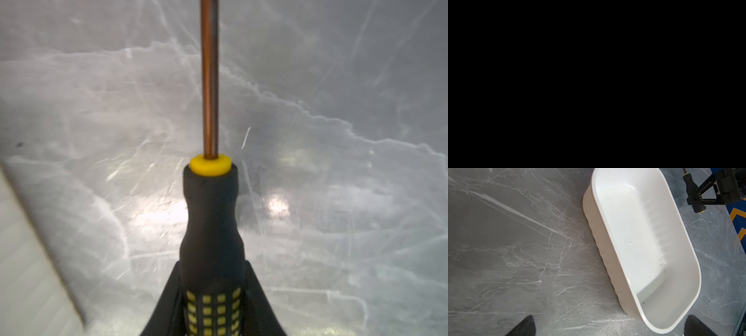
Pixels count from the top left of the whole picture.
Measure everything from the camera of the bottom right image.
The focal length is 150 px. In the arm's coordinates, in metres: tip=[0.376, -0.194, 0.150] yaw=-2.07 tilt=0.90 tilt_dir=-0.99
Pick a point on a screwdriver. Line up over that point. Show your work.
Screwdriver: at (690, 186)
Where the gripper would land: (558, 305)
Offset right in the image ≈ 0.279 m
Offset up in the image ≈ 0.241 m
Image right, in the arm's axes = (cos(yaw), sin(yaw)) = (cos(-2.07), sin(-2.07)) = (-0.479, -0.878)
Image up, in the arm's axes = (-sin(yaw), cos(yaw)) = (0.878, -0.479)
Move = offset right × image right + offset up × image up = 0.279 × (-0.479, -0.878) + 0.241 × (0.878, -0.479) = (0.078, -0.360) m
New position = tip + move = (0.376, -0.194) + (0.078, -0.360) = (0.454, -0.554) m
Distance to move = √(0.078² + (-0.360)²) = 0.368 m
Lined up before moving (within 0.02 m)? 0.368 ≥ 0.02, so no
